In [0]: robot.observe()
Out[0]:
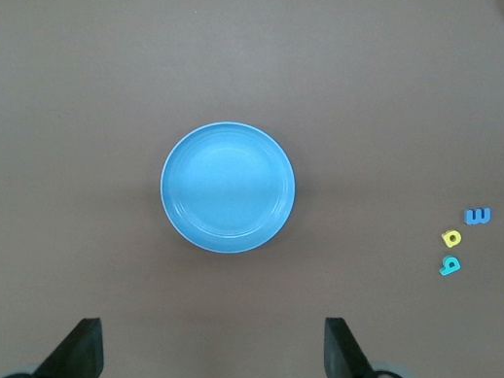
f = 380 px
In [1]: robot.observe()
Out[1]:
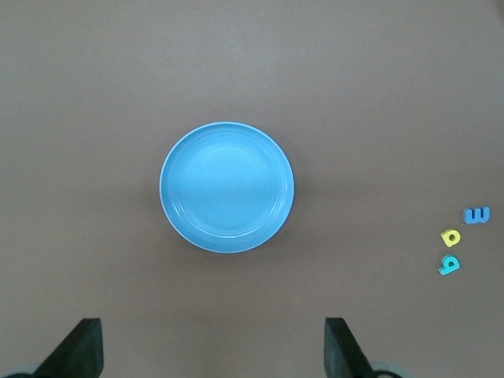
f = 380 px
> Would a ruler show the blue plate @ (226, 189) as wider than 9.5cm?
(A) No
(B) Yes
B
